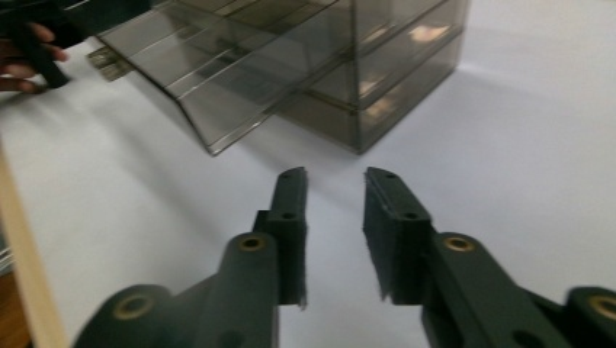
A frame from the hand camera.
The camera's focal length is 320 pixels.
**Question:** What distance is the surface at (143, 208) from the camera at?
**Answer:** Around 0.215 m.

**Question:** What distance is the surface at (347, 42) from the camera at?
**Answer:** Around 0.162 m.

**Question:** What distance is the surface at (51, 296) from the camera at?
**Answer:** Around 0.179 m.

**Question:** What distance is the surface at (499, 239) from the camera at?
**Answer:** Around 0.157 m.

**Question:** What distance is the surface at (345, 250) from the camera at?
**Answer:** Around 0.168 m.

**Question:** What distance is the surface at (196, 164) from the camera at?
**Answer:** Around 0.238 m.

